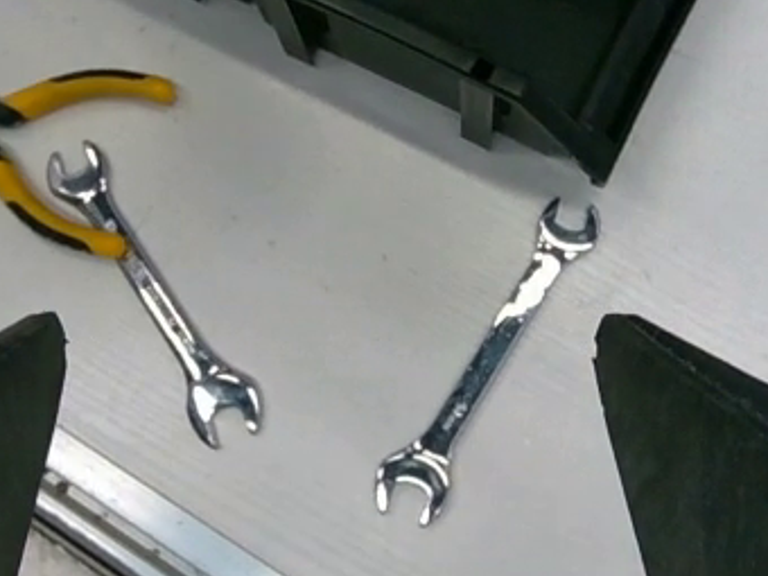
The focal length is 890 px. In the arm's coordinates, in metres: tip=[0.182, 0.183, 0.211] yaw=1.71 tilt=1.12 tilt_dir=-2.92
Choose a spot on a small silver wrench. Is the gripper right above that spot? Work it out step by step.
Small silver wrench: pixel (423, 466)
Going straight down, the gripper lands at: (416, 407)
Error right in the picture ≈ 0.002 m
Error up in the picture ≈ -0.022 m
Picture right, in the arm's axes = (cos(yaw), sin(yaw)) = (cos(1.71), sin(1.71)) = (-0.139, 0.990)
Picture up, in the arm's axes = (-sin(yaw), cos(yaw)) = (-0.990, -0.139)
Move = error right × picture right + error up × picture up = 0.002 × (-0.139, 0.990) + (-0.022) × (-0.990, -0.139) = (0.022, 0.005) m
New position = tip + move = (0.182, 0.183) + (0.022, 0.005) = (0.204, 0.188) m
Length of the move = √(0.022² + 0.005²) = 0.023 m
Lined up (within 0.02 m)? 0.023 ≥ 0.02, so no
